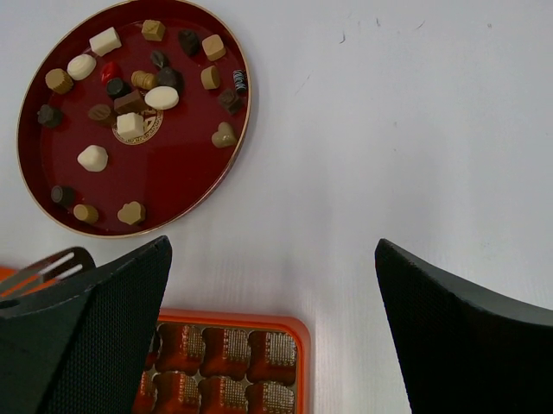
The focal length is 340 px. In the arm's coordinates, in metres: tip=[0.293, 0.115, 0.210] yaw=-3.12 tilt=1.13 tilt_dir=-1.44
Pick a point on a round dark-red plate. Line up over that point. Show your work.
Round dark-red plate: at (173, 164)
Going straight down, the gripper lands at: (318, 271)
Error right in the image ≈ -0.162 m
Error up in the image ≈ 0.123 m
Image right, in the arm's axes = (cos(yaw), sin(yaw)) = (cos(-3.12), sin(-3.12)) = (-1.000, -0.022)
Image up, in the arm's axes = (-sin(yaw), cos(yaw)) = (0.022, -1.000)
Move = error right * image right + error up * image up = -0.162 * (-1.000, -0.022) + 0.123 * (0.022, -1.000) = (0.165, -0.119) m
Goal = tip + move = (0.293, 0.115) + (0.165, -0.119) = (0.458, -0.004) m
Distance to move = sqrt(0.165^2 + (-0.119)^2) = 0.203 m
Lined up before the move (within 0.02 m)? 0.203 >= 0.02, so no
